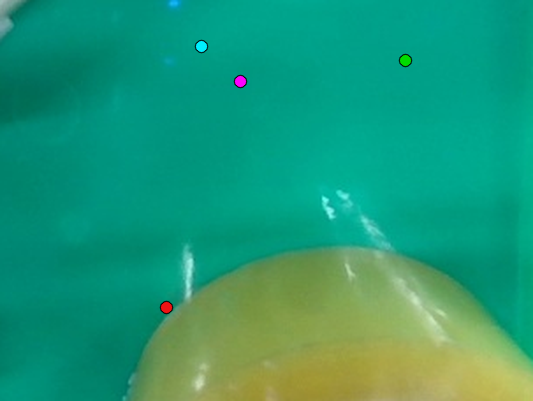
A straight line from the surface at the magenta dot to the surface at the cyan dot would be 1.1 centimeters long.
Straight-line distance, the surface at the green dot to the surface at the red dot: 7.9 centimeters.
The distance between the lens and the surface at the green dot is 15.5 centimeters.
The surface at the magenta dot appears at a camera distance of 15.3 centimeters.
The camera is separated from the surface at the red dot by 16.7 centimeters.
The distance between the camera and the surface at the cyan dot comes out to 14.9 centimeters.
